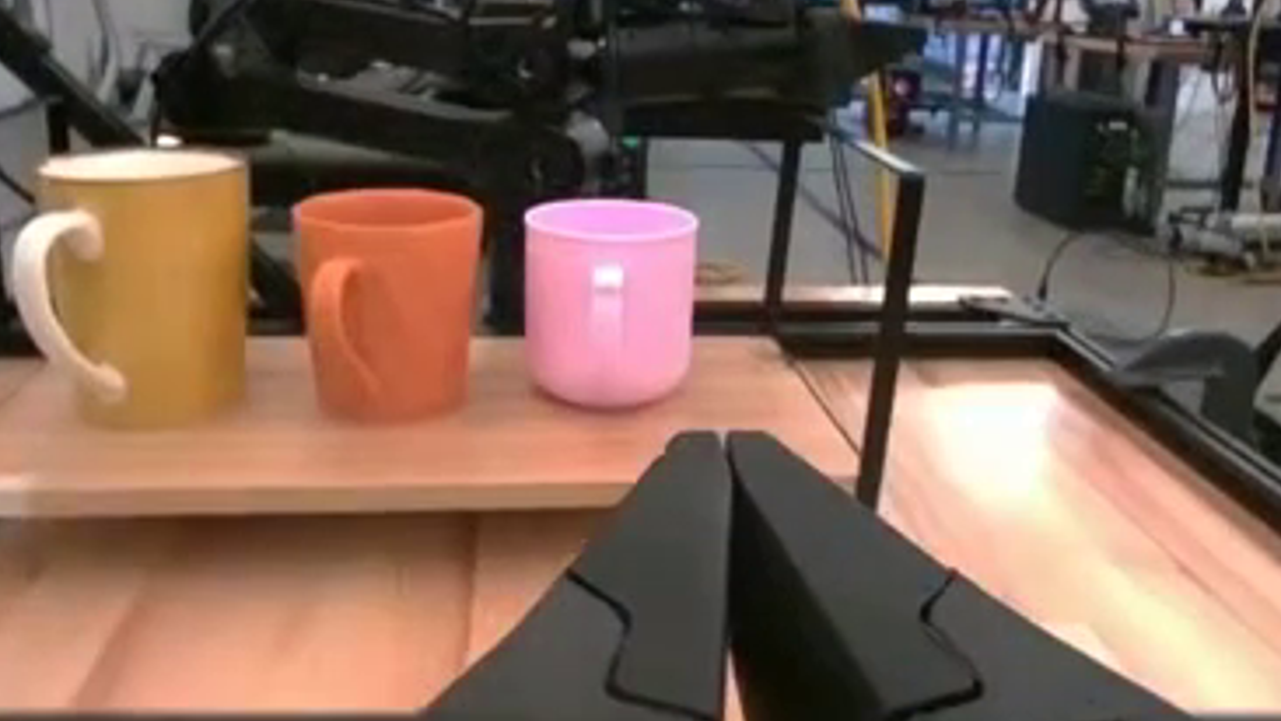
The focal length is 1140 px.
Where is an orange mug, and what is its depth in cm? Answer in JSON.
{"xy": [383, 239], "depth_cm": 50.0}
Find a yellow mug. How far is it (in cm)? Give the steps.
Pixel: (127, 271)
Edge pixels: (8, 290), (246, 290)
Span in pixels = 246 − 8 = 238 px
True span ≈ 10.1 cm
Depth = focal length × true span / span in pixels = 1140 × 10.1 / 238 = 48.4 cm
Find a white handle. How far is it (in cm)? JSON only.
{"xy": [50, 225], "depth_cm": 47.1}
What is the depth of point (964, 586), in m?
0.074
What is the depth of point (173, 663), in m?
0.425
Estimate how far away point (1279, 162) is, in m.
4.437
